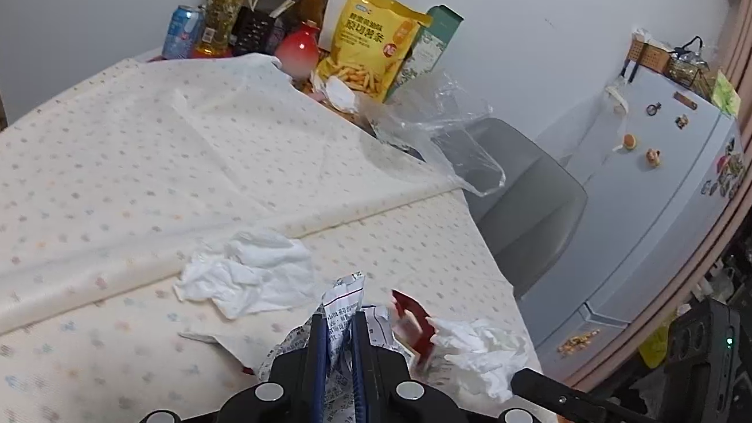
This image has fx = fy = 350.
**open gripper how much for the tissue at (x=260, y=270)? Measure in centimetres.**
5.9 centimetres.

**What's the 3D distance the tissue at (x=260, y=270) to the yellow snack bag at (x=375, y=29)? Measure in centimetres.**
70.9 centimetres.

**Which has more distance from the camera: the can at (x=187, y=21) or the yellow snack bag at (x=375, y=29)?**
The yellow snack bag.

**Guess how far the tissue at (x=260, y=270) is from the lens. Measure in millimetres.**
244 millimetres.

